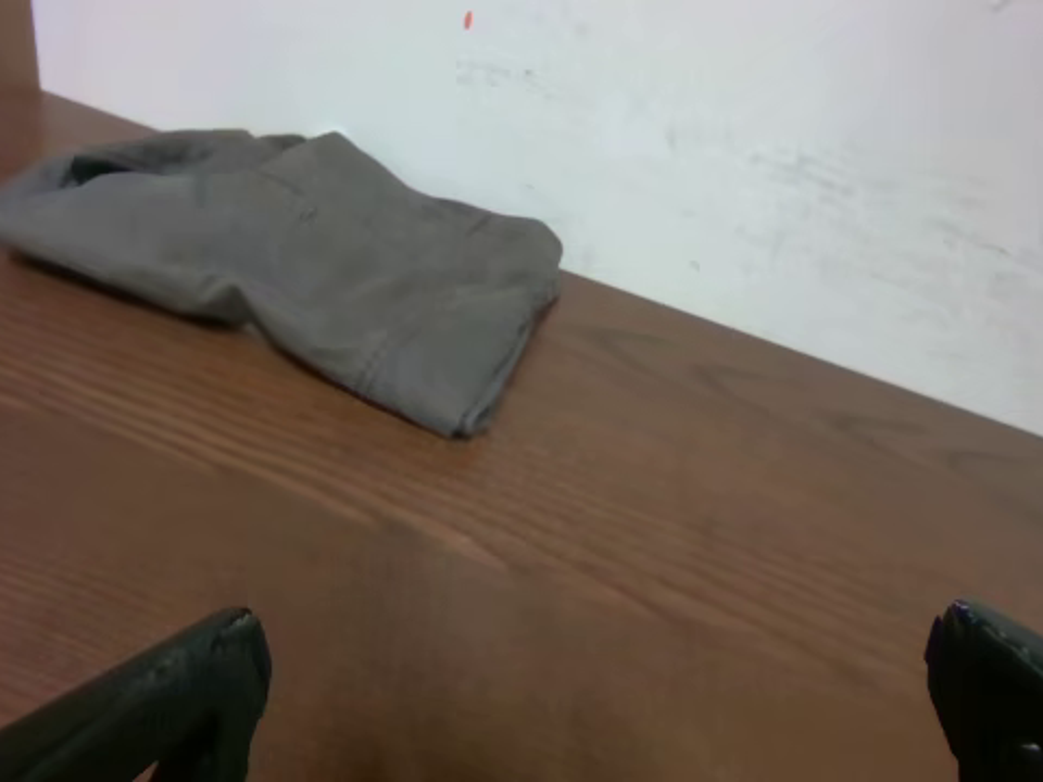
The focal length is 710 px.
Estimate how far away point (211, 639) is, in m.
0.082
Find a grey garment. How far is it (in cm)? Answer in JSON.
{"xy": [264, 231], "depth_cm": 42.7}
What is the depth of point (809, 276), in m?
0.585
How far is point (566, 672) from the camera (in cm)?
28.3
